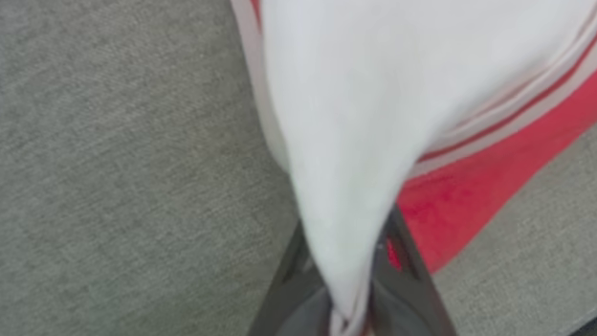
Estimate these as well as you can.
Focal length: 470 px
d(the surface at (401, 113), the surface at (255, 159)): 4.4 centimeters
the surface at (166, 245) camera distance: 12.8 centimeters
the surface at (570, 11) distance from viewpoint: 11.0 centimeters
depth reading for the surface at (255, 159): 12.9 centimeters
spatial distance the surface at (224, 301) to the surface at (166, 245): 2.2 centimeters
camera depth of the surface at (224, 301): 13.2 centimeters
the surface at (591, 34) depth: 11.5 centimeters
camera range to the surface at (364, 23): 10.4 centimeters
